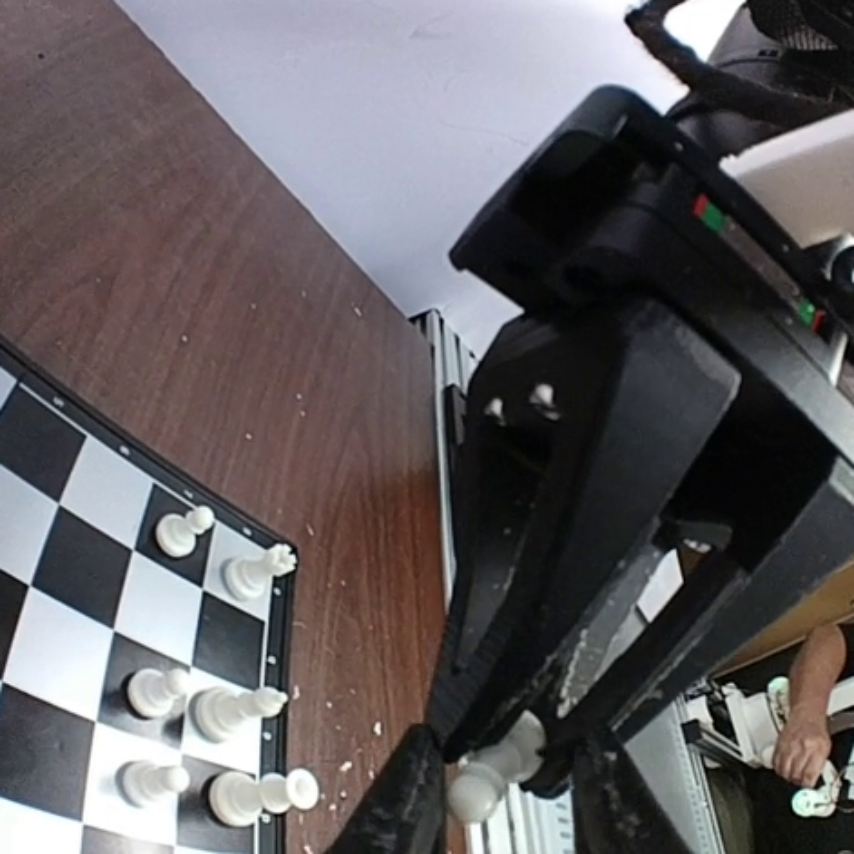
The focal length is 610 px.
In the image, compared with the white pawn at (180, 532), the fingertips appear lower.
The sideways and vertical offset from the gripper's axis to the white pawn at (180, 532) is 4.7 in to the left and 1.1 in down.
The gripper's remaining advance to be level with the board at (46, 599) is 1.8 in.
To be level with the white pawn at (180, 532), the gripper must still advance 4.1 in.
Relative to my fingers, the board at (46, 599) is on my left.
